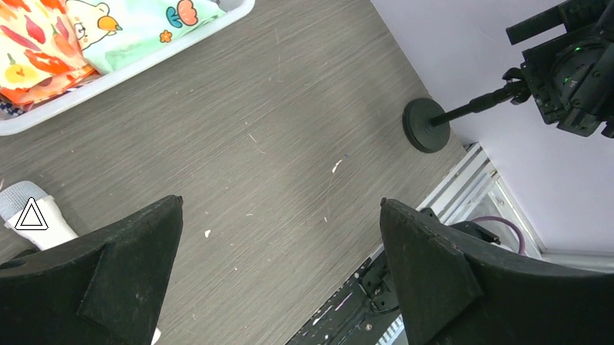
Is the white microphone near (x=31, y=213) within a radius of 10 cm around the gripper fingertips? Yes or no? No.
